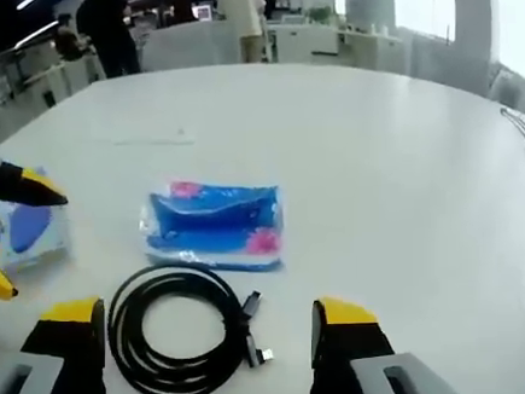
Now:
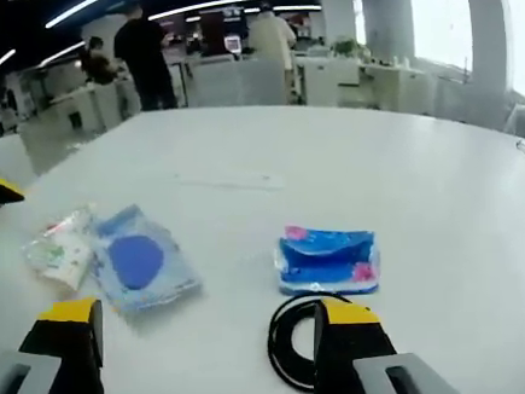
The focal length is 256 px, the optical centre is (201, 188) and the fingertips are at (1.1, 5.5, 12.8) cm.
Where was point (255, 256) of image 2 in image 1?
[135, 217]
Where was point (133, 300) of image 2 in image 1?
[11, 262]
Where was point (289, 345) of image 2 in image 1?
[135, 327]
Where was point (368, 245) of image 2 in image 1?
[269, 205]
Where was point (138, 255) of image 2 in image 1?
[30, 219]
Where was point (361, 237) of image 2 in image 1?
[259, 194]
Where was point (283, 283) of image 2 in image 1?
[149, 249]
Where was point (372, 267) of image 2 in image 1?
[275, 236]
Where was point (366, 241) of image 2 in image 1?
[265, 198]
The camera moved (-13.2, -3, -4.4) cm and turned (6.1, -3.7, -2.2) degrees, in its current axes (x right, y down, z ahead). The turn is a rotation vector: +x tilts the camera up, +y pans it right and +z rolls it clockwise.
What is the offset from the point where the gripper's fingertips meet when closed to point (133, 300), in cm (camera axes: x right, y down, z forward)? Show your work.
In image 1: (11, 262)
Lens distortion: too large to triangulate
Depth by eye ≈ 27.7 cm
Right of the camera ≈ -8.1 cm
Down from the camera ≈ 13.4 cm
Offset = (right, down, depth) - fingertips = (-8.1, 13.4, 27.7) - (1.1, 5.5, 12.8) = (-9.2, 7.9, 14.9) cm
Would the fingertips close on that exact spot? no
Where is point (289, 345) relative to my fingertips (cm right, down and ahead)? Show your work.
In image 1: (135, 327)
Lens distortion: too large to triangulate
Depth by eye ≈ 20.8 cm
Right of the camera ≈ 8.7 cm
Down from the camera ≈ 15.5 cm
Offset = (right, down, depth) - fingertips = (8.7, 15.5, 20.8) - (1.1, 5.5, 12.8) = (7.6, 10.0, 8.0) cm
Would the fingertips close on that exact spot? no
